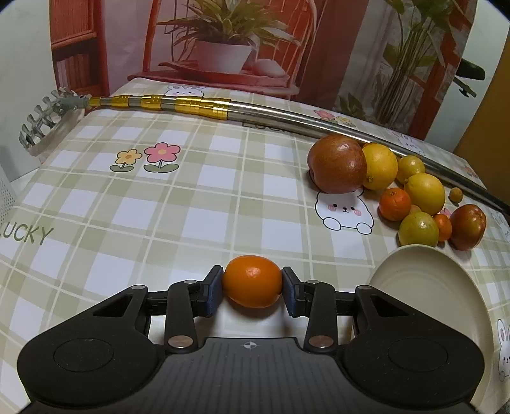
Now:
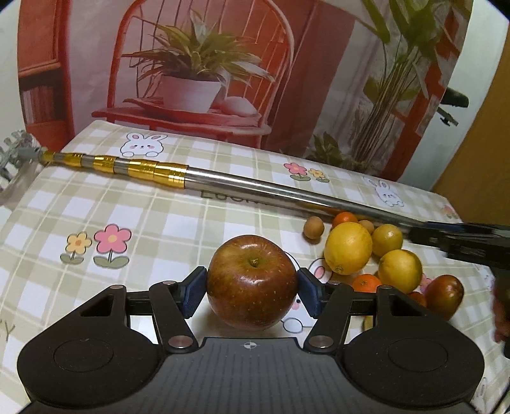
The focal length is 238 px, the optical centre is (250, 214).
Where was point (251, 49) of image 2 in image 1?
[278, 17]
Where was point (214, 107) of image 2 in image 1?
[246, 69]
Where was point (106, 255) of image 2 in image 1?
[156, 164]
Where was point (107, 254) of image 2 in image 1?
[157, 162]
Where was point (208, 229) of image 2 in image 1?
[250, 147]
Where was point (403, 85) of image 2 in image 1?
[420, 53]
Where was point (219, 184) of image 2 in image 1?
[259, 114]
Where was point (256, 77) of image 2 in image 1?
[283, 41]
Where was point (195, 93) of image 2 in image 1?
[227, 56]
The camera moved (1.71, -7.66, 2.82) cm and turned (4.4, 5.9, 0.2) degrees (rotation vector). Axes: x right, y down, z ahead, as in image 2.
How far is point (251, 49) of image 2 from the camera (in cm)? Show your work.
Match in image 1: (278, 17)
Lens distortion: too large to triangulate
Depth by eye ≈ 43.3 cm
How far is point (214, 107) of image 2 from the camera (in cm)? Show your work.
Match in image 1: (246, 69)
Lens distortion: too large to triangulate
Depth by eye ≈ 52.9 cm
